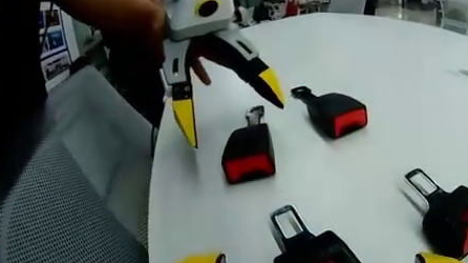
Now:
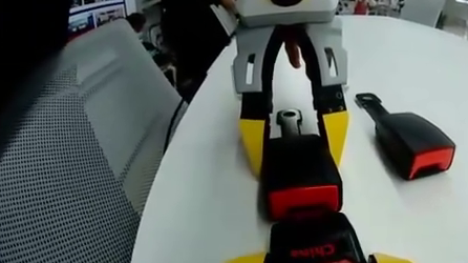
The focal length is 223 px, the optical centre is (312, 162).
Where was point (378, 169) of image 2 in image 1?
[313, 137]
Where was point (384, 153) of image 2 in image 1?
[315, 124]
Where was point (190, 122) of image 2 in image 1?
[161, 141]
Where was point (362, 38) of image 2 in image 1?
[291, 37]
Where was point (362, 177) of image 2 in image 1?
[301, 144]
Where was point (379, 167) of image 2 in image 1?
[314, 135]
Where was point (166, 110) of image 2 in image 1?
[138, 136]
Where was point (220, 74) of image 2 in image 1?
hidden
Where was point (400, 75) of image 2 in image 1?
[327, 65]
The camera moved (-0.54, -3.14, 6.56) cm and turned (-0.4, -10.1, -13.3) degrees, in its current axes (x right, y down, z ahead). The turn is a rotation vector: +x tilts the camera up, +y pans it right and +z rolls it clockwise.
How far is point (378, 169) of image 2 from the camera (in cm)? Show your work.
Match in image 1: (313, 137)
Lens distortion: small
With the camera's turn undone = (313, 137) rotated by (0.4, 10.1, 13.3) degrees = (358, 140)
Disparity in y = 140 - 169 = -29 px
Pixels from centre = 140 - 162 = -22 px
Depth = (focal length * move down - pixels from centre * move ahead) / disparity = (223 * (-3.14) - (-22) * 6.56) / (-29) = (-700.22 - (-144.32)) / (-29) = -555.9 / (-29) = 19.2 cm
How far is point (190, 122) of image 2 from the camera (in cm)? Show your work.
Match in image 1: (161, 141)
Lens distortion: too large to triangulate
Estimated depth ~ 28.5 cm
